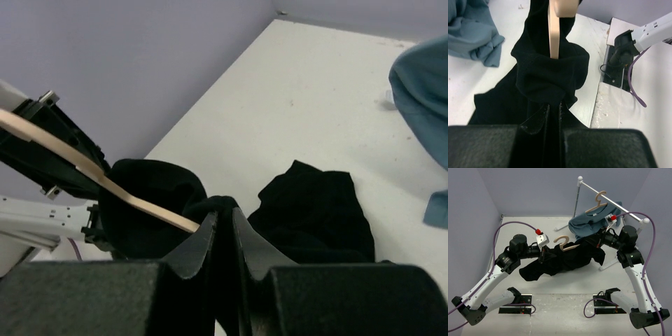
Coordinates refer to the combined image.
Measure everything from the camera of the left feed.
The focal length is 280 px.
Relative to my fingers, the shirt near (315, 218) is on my right.
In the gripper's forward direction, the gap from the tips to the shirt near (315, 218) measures 15 cm.
